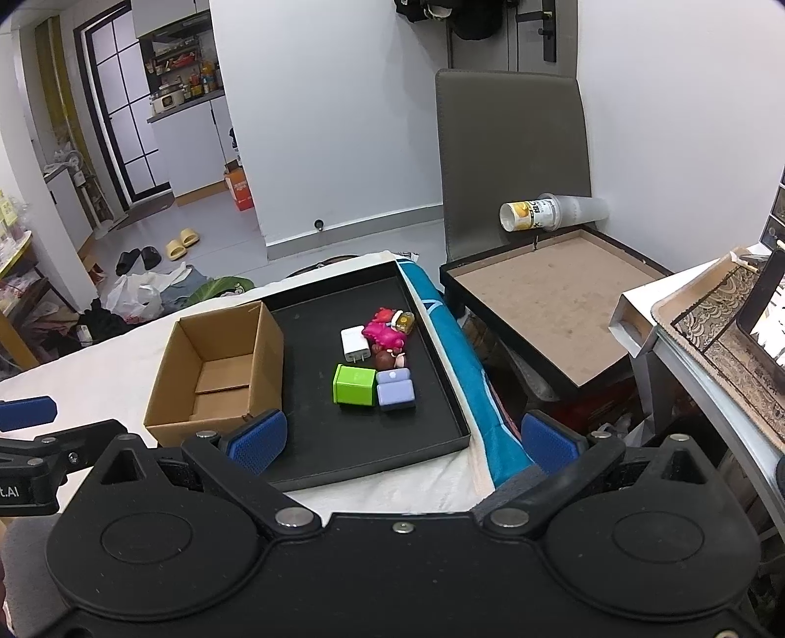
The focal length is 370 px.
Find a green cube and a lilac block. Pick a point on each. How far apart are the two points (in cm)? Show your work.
Green cube: at (353, 384), depth ≈ 45.4 cm
Lilac block: at (396, 395), depth ≈ 44.6 cm
Difference across the image ≈ 5.7 cm
Depth difference = 45.4 − 44.6 = 0.8 cm
Straight-line distance = √(difference across the image² + depth difference²) = √(5.7² + 0.8²) = 5.8 cm
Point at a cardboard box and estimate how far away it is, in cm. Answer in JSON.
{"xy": [235, 180], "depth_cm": 197.7}
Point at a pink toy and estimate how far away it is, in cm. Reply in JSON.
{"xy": [380, 333], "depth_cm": 53.6}
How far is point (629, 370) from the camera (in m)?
0.47
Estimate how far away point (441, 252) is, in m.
1.60
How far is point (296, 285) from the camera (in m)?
0.69
